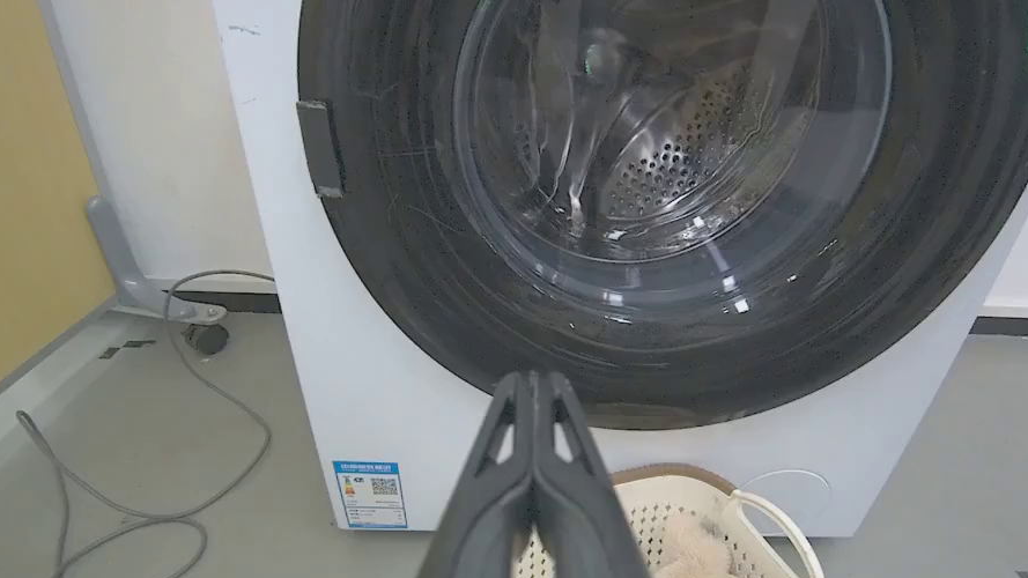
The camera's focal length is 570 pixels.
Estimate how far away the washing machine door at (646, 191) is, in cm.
39.9
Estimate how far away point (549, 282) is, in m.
0.489
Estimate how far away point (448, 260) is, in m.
0.440
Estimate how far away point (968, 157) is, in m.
0.379
